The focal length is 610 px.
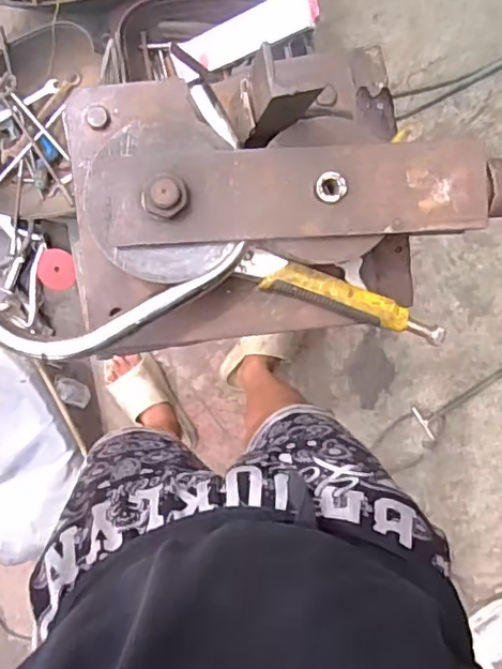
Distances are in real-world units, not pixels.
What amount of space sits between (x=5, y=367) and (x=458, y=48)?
125.0cm

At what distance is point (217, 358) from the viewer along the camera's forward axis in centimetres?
145.9

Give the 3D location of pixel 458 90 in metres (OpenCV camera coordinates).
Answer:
(0.492, -0.581, 1.432)

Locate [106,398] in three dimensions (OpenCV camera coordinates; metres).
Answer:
(-0.346, 0.151, 1.449)

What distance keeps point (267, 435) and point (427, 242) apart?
84.6cm

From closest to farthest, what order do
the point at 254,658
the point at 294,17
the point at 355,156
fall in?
the point at 254,658 < the point at 355,156 < the point at 294,17

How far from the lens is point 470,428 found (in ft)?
5.122

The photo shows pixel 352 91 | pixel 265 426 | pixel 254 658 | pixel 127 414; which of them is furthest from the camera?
pixel 127 414

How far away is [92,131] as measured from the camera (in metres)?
0.507

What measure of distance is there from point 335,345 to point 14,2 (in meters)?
1.089

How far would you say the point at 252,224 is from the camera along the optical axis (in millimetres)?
454

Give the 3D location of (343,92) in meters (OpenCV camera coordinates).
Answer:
(0.081, -0.214, 0.527)

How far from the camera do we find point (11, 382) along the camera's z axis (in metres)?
1.243

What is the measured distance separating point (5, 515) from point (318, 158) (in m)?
1.144

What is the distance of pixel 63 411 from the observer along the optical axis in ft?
4.254

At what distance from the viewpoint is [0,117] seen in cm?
127.3

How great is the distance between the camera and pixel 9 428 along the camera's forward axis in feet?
4.161

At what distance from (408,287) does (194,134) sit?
24.7 cm

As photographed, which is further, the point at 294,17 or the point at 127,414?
the point at 127,414

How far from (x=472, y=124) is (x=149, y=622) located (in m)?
1.450

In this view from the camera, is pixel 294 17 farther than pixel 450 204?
Yes

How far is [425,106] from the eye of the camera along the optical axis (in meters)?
1.442
